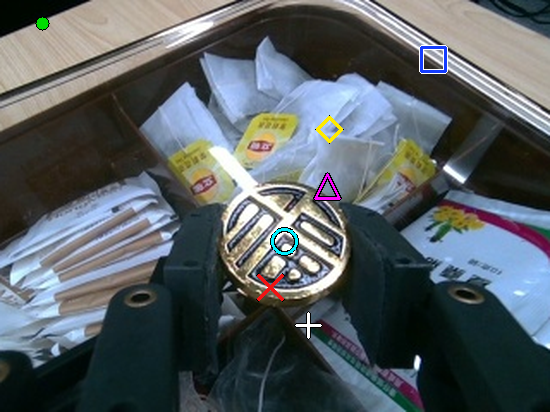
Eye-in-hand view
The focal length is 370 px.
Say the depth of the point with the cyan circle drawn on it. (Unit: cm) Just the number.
9.3

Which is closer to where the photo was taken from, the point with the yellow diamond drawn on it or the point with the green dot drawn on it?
point with the yellow diamond drawn on it

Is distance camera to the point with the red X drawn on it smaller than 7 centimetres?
no

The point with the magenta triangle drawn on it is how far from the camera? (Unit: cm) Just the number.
16.5

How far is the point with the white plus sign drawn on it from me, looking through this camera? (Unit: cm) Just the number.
15.9

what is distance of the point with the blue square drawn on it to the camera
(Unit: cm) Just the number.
17.7

